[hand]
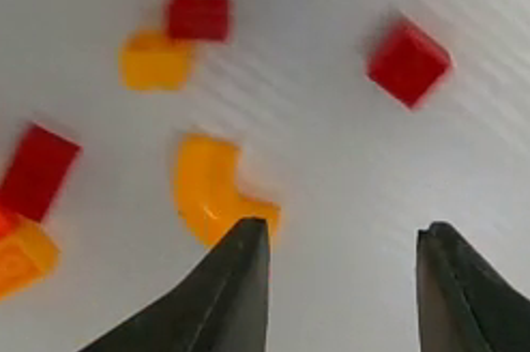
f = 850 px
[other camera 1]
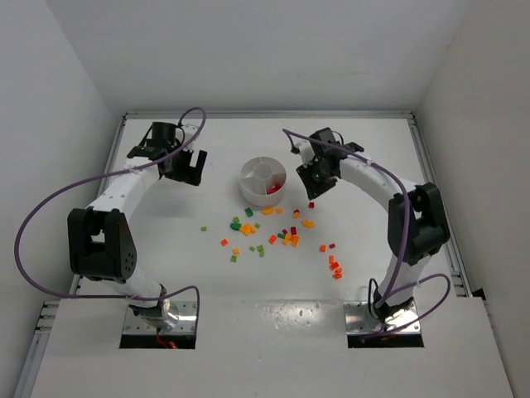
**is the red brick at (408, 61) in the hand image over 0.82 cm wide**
yep

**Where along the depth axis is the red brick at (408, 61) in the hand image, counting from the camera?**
~21.7 cm

